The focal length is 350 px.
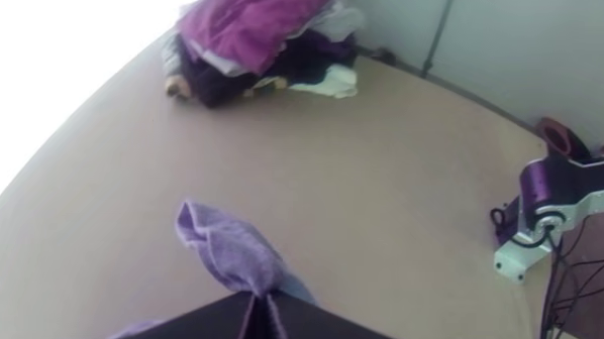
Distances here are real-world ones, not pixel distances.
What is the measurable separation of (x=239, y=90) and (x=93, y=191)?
24.5 cm

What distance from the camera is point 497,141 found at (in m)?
0.517

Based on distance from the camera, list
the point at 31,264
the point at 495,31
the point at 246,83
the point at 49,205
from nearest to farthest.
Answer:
the point at 31,264
the point at 49,205
the point at 246,83
the point at 495,31

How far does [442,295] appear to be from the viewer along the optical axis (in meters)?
0.353

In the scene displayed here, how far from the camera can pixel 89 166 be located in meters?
0.409

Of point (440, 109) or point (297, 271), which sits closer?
point (297, 271)

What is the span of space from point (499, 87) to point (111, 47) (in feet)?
4.352

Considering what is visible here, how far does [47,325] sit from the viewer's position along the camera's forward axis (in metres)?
0.276

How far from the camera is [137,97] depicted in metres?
0.497

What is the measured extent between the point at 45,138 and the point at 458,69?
131.1 centimetres

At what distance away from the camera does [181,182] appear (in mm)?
408

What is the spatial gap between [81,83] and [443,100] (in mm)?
756

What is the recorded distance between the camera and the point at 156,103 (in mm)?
489

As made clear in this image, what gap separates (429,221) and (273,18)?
32.4 centimetres

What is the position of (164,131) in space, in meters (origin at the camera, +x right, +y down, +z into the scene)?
(-0.189, -0.056, 0.456)

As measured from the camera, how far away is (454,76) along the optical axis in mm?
1242

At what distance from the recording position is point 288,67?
0.489m

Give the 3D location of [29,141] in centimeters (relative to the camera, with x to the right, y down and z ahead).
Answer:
(-50.2, -6.7, 50.5)

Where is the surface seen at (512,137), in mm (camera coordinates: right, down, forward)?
(371, -64, 531)

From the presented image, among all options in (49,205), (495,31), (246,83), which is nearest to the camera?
(49,205)

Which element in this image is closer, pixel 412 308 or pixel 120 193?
pixel 412 308

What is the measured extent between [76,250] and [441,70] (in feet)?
4.294
